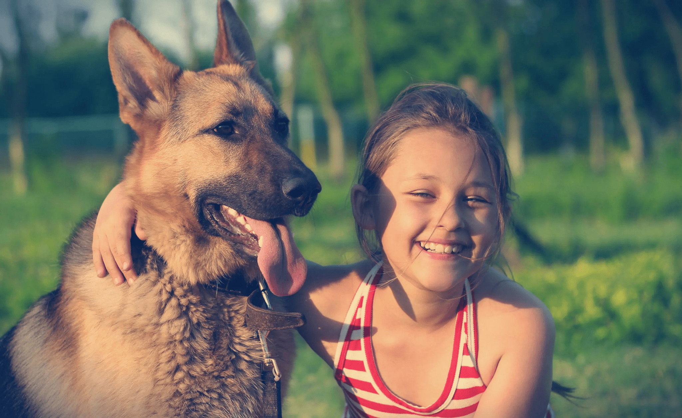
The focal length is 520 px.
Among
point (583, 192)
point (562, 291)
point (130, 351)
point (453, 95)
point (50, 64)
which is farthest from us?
point (50, 64)

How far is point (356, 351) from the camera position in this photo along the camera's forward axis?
227 cm

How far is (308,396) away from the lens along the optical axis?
3.61 m

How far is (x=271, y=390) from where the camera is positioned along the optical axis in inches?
81.4

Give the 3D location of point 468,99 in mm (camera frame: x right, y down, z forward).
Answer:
(578, -498, 2340)

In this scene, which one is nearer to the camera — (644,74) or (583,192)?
(583,192)

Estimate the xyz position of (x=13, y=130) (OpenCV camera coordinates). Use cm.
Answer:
(-988, -237, 1555)

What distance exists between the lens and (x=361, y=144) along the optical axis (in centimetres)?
259

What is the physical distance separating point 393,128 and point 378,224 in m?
0.42

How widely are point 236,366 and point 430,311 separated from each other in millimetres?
843

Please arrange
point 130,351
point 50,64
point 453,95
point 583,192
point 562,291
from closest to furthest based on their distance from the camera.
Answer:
point 130,351, point 453,95, point 562,291, point 583,192, point 50,64

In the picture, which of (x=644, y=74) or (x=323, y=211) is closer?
(x=323, y=211)

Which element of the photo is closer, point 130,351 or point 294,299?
point 130,351

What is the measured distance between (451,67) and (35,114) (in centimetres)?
2069

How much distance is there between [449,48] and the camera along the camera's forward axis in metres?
28.9

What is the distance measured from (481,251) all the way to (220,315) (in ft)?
3.57

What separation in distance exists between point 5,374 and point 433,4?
29.7 meters

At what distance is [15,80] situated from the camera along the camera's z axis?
14.8m

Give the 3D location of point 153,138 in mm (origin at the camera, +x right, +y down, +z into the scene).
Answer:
(-861, -325, 2369)

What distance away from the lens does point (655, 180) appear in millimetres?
12164

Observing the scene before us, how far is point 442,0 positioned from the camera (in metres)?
28.2

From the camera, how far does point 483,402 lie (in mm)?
2031

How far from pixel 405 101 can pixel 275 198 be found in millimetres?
776
